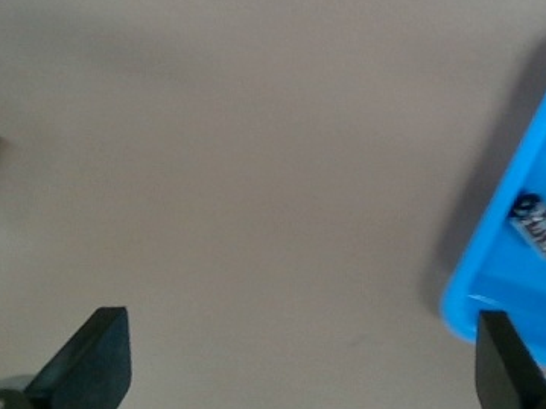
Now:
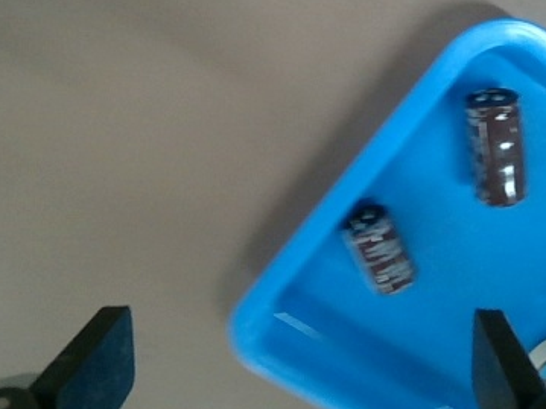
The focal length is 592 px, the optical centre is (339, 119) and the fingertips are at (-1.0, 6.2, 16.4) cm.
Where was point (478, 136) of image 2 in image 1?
out of view
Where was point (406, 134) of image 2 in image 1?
[543, 136]
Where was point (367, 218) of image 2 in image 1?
[525, 205]
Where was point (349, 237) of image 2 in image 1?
[516, 222]
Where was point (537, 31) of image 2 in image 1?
out of view
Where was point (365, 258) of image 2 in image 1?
[532, 235]
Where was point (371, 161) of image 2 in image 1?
[522, 162]
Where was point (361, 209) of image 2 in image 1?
[519, 199]
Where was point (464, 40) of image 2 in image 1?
out of view
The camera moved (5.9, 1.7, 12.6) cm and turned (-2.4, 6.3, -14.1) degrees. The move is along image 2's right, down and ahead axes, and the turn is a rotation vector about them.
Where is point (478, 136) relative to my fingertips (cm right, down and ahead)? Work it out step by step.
Same point in image 1: out of view, so can't triangulate
Depth by eye ≈ 31.7 cm
Right of the camera = (x - centre x) × depth / focal length = (478 - 339) × 31.7 / 592 = 7.4 cm
Down from the camera = (y - centre y) × depth / focal length = (136 - 119) × 31.7 / 592 = 0.9 cm
From the fingertips = (right, down, depth) - fingertips = (7.4, 0.9, 31.7) - (-1.0, 6.2, 16.4) = (8.4, -5.3, 15.3) cm
Between the fingers? no
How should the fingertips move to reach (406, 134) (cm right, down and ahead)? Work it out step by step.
Same point in image 1: (543, 136)
Lens distortion: small
Without the rotation = (543, 136) rotated by (2.4, -6.3, 14.1) degrees = (466, 151)
Parallax in x = 466 - 406 = 60 px
Pixels from centre = 466 - 339 = 127 px
Depth = (focal length × move right - pixels from centre × move ahead) / parallax = (592 × 5.9 - 127 × 12.6) / 60 = (3492.8 - 1600.2) / 60 = 1892.6 / 60 = 31.5 cm
Right of the camera = (x - centre x) × depth / focal length = (406 - 339) × 31.5 / 592 = 3.6 cm
Down from the camera = (y - centre y) × depth / focal length = (134 - 119) × 31.5 / 592 = 0.8 cm
From the fingertips = (right, down, depth) - fingertips = (3.6, 0.8, 31.5) - (-1.0, 6.2, 16.4) = (4.6, -5.4, 15.1) cm
Between the fingers? no
